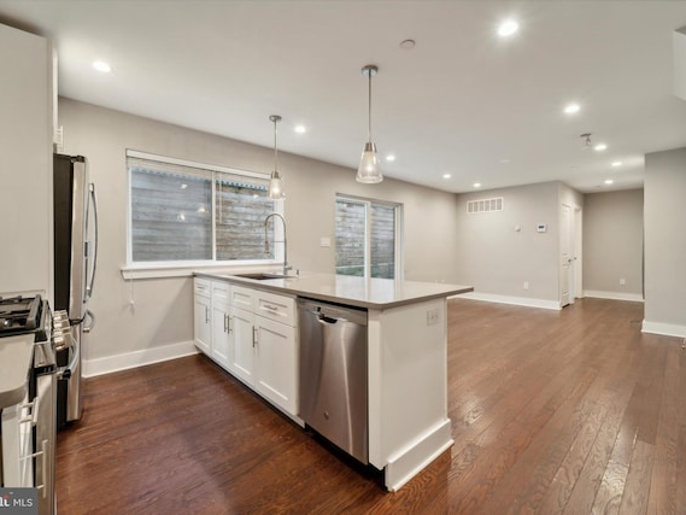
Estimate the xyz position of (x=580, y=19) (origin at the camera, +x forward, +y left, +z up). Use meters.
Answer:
(1.87, -1.37, 1.37)

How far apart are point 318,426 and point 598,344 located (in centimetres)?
382

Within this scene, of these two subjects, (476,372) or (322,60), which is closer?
(322,60)

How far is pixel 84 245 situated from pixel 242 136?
217 centimetres

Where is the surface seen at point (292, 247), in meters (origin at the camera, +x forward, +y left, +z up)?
(4.37, 0.69, 0.13)

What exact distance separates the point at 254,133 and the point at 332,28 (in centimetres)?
193

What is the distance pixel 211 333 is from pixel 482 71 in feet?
10.6

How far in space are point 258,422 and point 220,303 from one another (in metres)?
1.17

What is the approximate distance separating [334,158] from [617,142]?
359cm

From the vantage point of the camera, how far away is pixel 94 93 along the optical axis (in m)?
2.72

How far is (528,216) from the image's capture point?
653 cm

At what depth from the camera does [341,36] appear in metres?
2.02

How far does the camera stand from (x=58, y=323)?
138cm

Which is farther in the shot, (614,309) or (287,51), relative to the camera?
(614,309)

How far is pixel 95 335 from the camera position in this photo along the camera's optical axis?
2.94m

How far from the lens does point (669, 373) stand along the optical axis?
303 cm

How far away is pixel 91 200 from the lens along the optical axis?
2584 mm

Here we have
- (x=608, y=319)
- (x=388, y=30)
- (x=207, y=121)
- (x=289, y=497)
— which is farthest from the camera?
(x=608, y=319)

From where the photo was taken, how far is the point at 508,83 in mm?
2599

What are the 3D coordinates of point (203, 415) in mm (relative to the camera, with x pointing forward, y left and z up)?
(2268, 989, -1116)

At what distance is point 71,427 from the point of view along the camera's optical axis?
6.92 feet

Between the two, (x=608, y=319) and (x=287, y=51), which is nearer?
(x=287, y=51)

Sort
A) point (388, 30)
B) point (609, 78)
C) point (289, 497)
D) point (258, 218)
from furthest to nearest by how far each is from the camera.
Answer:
point (258, 218)
point (609, 78)
point (388, 30)
point (289, 497)
